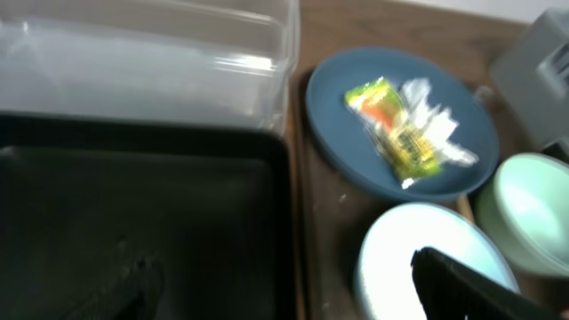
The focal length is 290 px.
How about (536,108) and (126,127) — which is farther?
(536,108)

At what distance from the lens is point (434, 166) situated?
288mm

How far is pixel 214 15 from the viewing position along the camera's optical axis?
1.026ft

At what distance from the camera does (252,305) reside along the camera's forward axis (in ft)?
0.725

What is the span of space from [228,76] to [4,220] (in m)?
0.241

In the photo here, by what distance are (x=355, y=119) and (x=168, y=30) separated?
240mm

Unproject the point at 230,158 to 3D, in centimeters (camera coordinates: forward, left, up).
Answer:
(28.7, 5.6, 0.2)

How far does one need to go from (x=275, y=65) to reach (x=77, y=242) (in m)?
0.270

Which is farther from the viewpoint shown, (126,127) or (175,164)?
(175,164)

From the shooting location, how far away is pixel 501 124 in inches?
14.99

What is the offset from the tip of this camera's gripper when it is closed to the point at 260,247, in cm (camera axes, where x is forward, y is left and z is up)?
(15.0, 2.2, -4.0)

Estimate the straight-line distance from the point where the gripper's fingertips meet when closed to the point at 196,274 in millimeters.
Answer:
159

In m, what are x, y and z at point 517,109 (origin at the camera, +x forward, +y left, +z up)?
(0.394, -0.318, 0.070)

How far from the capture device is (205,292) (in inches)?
8.66

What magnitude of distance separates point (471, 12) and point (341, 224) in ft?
1.738

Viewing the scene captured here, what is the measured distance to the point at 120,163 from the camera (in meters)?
0.264

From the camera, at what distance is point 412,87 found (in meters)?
0.339

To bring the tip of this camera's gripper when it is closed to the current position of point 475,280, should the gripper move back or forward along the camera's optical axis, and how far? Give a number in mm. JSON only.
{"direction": "back", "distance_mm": 23}

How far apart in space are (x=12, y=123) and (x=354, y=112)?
0.327 metres

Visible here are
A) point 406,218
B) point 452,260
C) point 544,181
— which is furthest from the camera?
point 544,181

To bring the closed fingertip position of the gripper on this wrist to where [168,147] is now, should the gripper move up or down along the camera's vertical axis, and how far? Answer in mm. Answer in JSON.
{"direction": "up", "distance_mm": 46}

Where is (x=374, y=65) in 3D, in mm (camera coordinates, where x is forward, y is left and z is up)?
(346, -106, 115)

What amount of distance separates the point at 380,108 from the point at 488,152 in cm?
11.5

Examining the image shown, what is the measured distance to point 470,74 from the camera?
0.436m

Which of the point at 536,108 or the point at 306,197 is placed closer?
the point at 306,197

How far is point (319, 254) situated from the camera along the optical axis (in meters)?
0.251

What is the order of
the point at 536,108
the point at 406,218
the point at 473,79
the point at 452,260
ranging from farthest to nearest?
1. the point at 473,79
2. the point at 536,108
3. the point at 406,218
4. the point at 452,260
